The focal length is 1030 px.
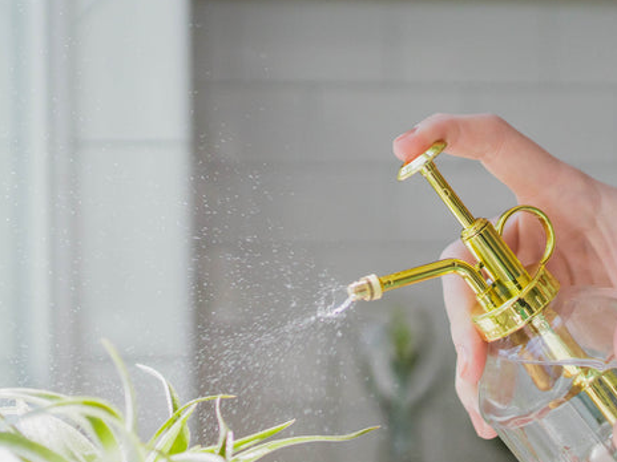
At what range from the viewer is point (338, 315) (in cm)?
79

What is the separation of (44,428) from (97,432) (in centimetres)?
5

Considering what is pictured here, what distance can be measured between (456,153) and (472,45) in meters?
0.35

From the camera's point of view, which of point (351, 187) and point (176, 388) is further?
point (351, 187)

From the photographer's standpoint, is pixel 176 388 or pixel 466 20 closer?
pixel 176 388

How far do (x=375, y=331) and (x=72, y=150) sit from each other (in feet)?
0.84

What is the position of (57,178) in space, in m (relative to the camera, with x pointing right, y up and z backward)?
(-0.16, 0.03, -0.67)

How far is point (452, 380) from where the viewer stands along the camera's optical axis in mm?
776

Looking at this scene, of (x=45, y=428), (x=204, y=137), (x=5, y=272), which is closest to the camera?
(x=45, y=428)

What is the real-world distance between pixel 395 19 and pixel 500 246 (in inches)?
17.7

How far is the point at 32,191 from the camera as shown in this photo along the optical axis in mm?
650

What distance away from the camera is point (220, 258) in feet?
2.44

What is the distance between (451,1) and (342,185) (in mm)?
176

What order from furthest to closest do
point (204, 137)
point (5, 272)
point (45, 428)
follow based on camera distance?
point (204, 137), point (5, 272), point (45, 428)

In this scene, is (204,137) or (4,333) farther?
(204,137)

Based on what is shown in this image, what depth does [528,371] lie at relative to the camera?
440mm

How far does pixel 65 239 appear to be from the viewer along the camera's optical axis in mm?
669

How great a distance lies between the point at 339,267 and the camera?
80cm

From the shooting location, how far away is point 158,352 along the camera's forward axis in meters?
0.69

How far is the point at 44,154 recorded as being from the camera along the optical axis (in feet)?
2.19

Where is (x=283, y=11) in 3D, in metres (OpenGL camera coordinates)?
(-0.02, 0.17, -0.81)

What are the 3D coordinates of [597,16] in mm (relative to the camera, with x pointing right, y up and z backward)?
(240, 178, -853)

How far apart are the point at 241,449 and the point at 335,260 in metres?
0.35
